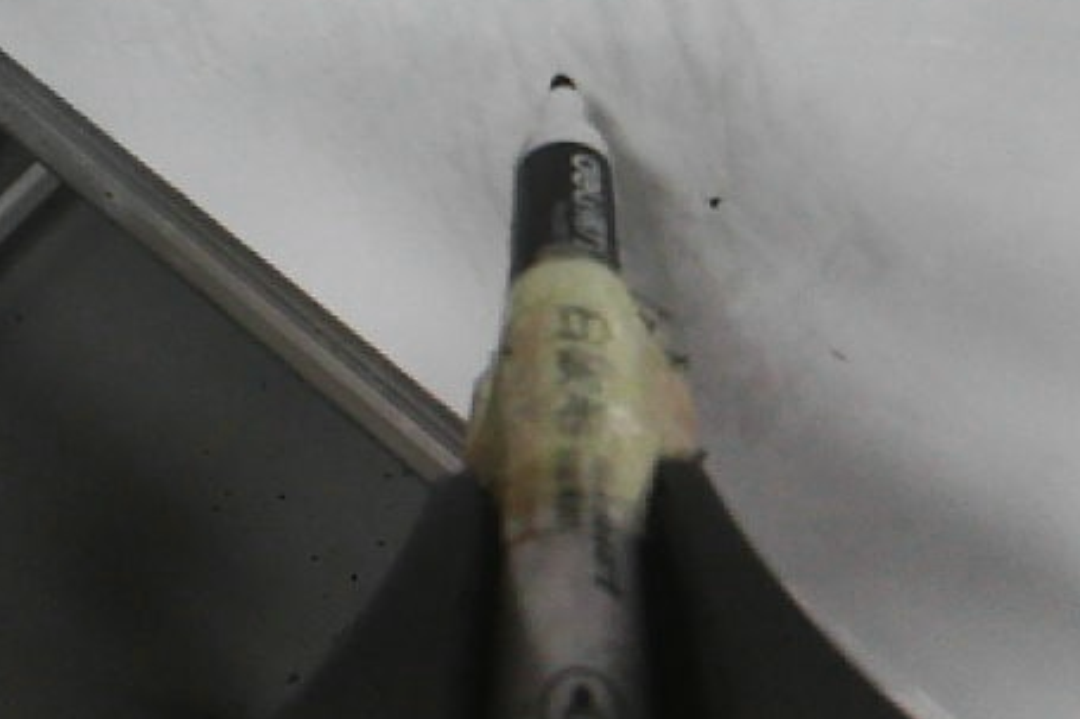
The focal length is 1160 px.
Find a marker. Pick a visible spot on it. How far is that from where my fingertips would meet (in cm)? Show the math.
Where the fingertips would meet: at (567, 558), depth ≈ 11.7 cm
Marker: at (580, 409), depth ≈ 11.7 cm
Ahead = object depth − fingertip depth = 11.7 − 11.7 = 0.0 cm
Right of the fingertips ≈ 0.1 cm
Down from the fingertips ≈ -1.5 cm
Distance = √(ahead² + right² + down²) = √(0.0² + 0.1² + (-1.5)²) = 1.5 cm
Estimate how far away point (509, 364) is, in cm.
12.5
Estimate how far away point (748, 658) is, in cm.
8.1
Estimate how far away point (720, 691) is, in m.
0.077
